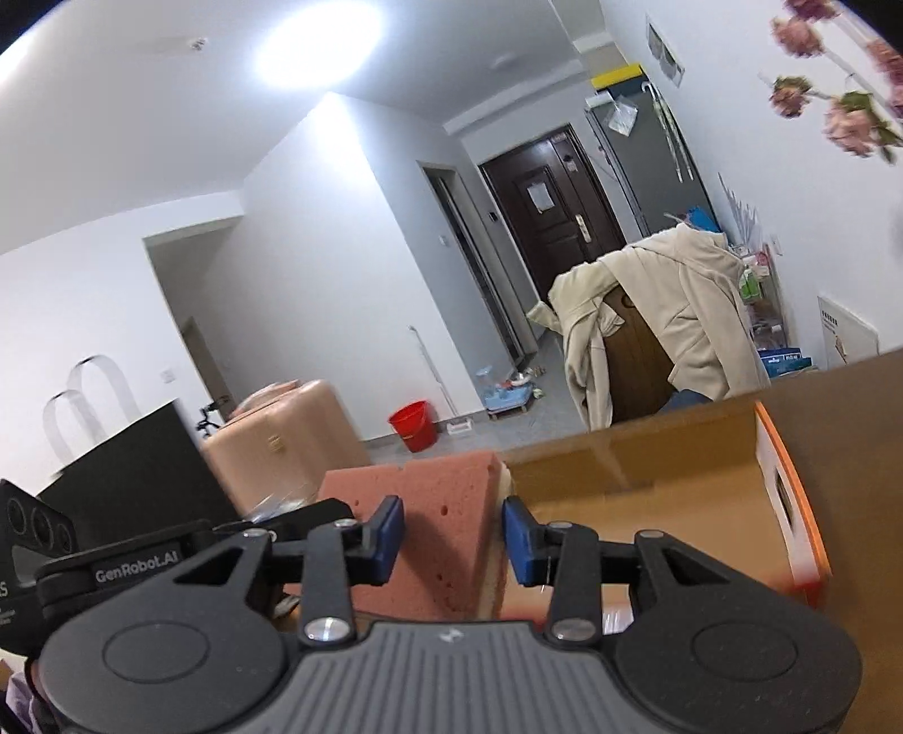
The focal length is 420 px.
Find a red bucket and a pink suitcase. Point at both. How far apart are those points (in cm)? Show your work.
Red bucket: at (415, 423), depth: about 311.6 cm
Pink suitcase: at (282, 446), depth: about 63.3 cm
Difference in the image plane: about 5.2 cm
Depth difference = 311.6 - 63.3 = 248.3 cm
Straight-line distance = sqrt(difference in the image plane^2 + depth difference^2) = sqrt(5.2^2 + 248.3^2) = 248.4 cm
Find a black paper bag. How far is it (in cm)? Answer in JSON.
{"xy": [124, 463], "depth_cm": 40.9}
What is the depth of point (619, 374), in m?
1.035
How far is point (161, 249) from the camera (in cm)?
308.4
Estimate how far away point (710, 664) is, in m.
0.042
